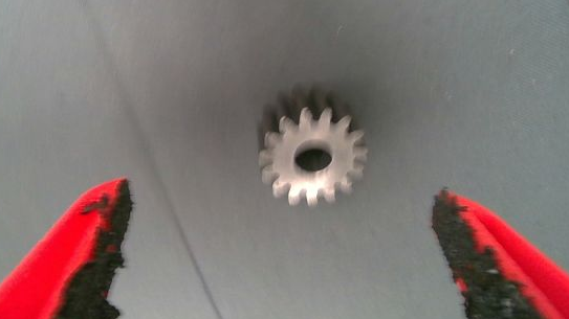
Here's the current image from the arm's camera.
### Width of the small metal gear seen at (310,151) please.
about 4.2 centimeters

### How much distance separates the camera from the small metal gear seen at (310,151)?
about 16.6 centimeters

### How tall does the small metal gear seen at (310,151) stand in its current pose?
about 2.7 centimeters

